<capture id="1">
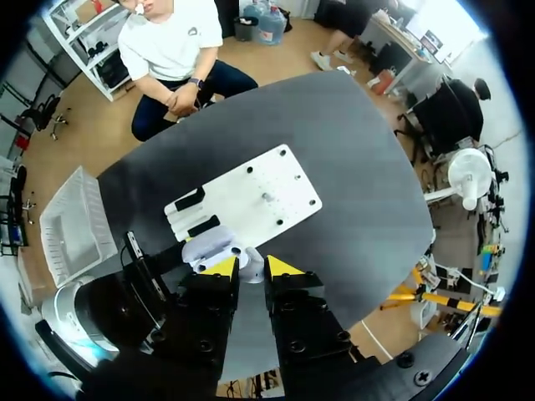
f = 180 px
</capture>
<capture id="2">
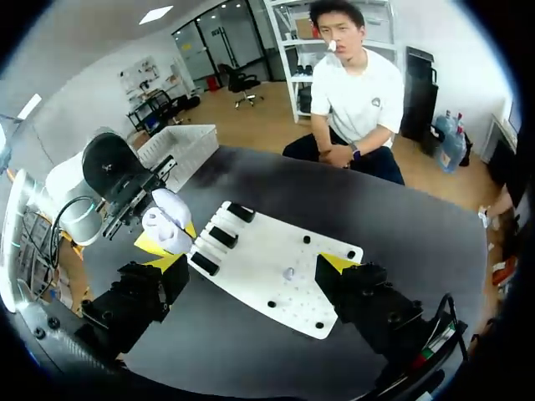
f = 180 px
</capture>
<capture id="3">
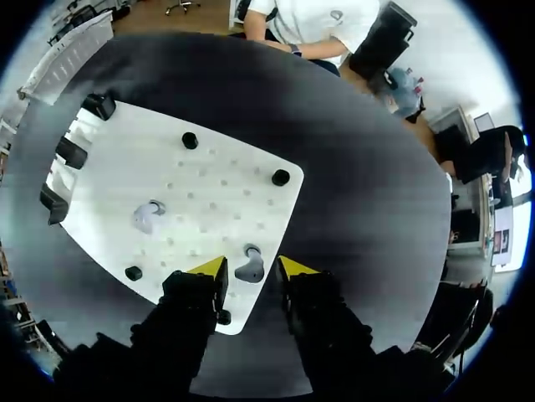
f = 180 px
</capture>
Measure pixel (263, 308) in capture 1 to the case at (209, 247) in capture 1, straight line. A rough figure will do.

28 centimetres.

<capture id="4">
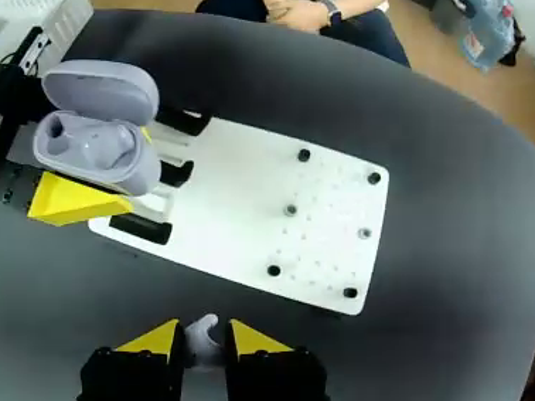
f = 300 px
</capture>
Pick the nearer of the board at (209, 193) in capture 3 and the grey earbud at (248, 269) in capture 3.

The grey earbud.

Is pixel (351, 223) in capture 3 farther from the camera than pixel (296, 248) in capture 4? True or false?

False.

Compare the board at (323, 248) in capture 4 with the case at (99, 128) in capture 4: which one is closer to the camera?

The case.

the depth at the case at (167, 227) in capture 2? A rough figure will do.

13 centimetres.

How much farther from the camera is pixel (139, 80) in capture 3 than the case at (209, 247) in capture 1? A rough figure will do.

2 centimetres.

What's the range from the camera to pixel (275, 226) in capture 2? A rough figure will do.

32 centimetres.

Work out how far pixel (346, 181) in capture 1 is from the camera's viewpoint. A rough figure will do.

38 centimetres.

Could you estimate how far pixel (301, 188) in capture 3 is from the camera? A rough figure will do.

15 centimetres.

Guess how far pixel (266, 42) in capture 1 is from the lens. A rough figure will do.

135 centimetres.

